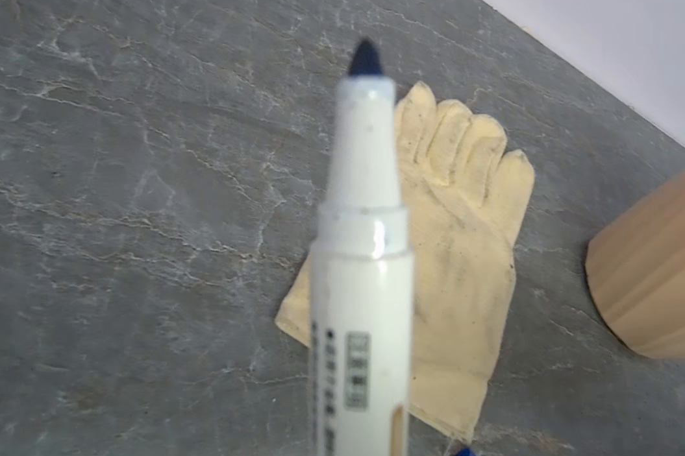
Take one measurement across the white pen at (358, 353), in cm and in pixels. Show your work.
Actual span: about 1.3 cm
Edge pixels: (310, 353), (411, 353)
Apparent span = 411 - 310 = 101 px
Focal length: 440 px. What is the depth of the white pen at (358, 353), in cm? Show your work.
Distance = focal length * actual span / apparent span = 440 * 1.3 / 101 = 5.7 cm
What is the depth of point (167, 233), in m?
0.235
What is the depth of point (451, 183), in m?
0.331
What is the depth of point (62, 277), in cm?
20.6
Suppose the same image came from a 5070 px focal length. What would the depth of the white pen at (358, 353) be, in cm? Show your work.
Distance = focal length * actual span / apparent span = 5070 * 1.3 / 101 = 65.3 cm
